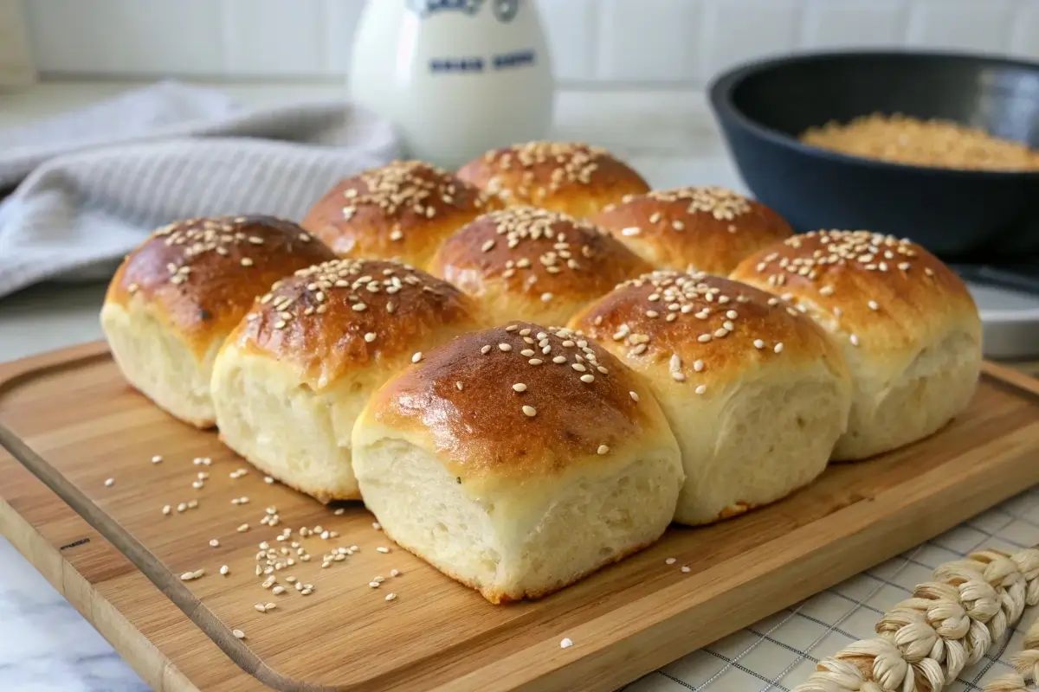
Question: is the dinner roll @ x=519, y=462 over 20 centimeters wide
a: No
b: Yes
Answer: a

